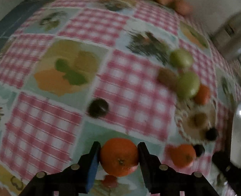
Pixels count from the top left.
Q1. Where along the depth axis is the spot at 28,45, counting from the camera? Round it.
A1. About 18 centimetres from the camera.

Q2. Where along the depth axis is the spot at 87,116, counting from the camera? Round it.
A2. About 15 centimetres from the camera.

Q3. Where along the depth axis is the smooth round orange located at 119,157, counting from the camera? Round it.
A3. About 9 centimetres from the camera.

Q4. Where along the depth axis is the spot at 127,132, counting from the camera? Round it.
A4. About 15 centimetres from the camera.

